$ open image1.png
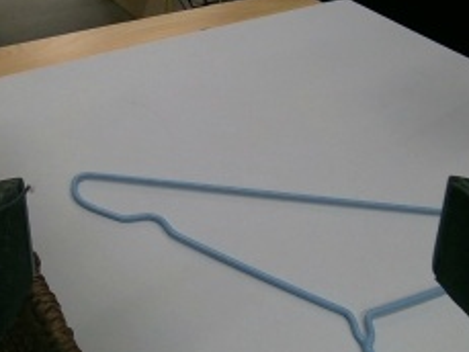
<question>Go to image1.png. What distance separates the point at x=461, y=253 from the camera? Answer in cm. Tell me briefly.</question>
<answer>Looks like 8.9 centimetres.</answer>
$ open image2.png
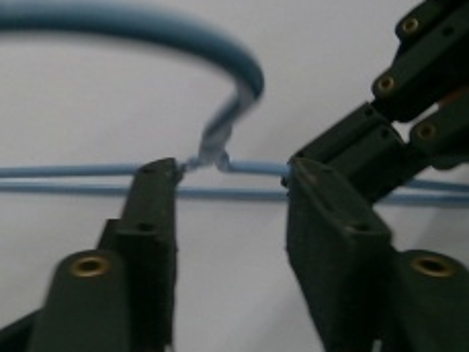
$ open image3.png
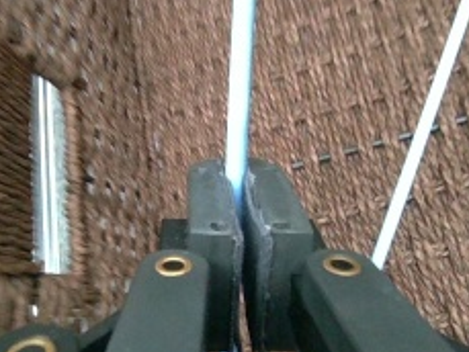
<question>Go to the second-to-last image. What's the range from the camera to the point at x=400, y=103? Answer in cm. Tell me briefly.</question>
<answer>Approximately 15.9 centimetres.</answer>
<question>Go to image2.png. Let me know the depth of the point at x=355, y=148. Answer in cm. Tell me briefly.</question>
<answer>Around 15.0 centimetres.</answer>
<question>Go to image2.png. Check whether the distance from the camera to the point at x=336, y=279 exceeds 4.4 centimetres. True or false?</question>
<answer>true</answer>
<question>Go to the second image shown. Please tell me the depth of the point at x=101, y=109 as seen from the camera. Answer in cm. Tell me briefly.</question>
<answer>Approximately 27.7 centimetres.</answer>
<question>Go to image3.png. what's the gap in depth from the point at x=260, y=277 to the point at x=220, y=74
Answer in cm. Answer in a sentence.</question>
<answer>Depth difference is 17.1 centimetres.</answer>
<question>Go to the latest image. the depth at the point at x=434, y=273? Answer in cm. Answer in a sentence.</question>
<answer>Its depth is about 19.7 centimetres.</answer>
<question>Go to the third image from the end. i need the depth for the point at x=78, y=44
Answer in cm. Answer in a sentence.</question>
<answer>That's 51.2 centimetres.</answer>
